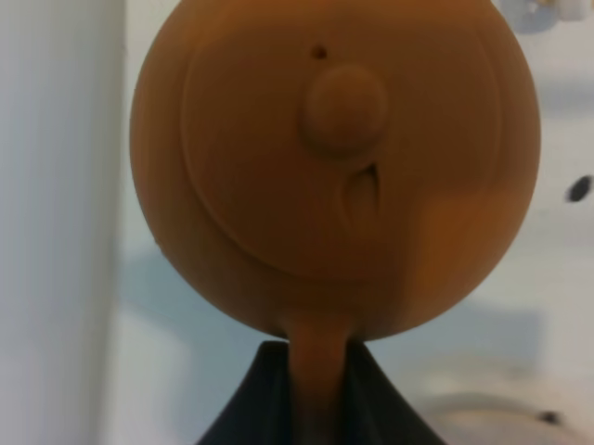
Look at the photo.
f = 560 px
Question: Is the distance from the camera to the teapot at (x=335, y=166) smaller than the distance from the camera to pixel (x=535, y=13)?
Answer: Yep.

